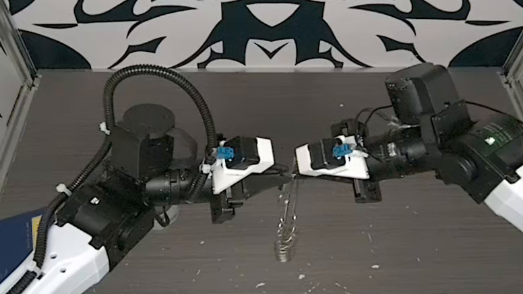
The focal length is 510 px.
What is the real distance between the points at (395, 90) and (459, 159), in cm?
10.7
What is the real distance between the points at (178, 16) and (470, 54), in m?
0.698
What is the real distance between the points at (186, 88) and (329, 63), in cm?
81.3
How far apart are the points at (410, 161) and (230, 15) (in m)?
0.676
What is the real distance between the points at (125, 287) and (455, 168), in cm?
62.7
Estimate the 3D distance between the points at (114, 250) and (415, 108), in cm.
35.7
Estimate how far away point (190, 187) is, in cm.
60.1
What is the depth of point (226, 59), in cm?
123.4
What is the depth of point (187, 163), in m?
0.612
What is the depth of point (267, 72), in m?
1.244
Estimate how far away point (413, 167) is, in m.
0.587
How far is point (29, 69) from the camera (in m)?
1.247
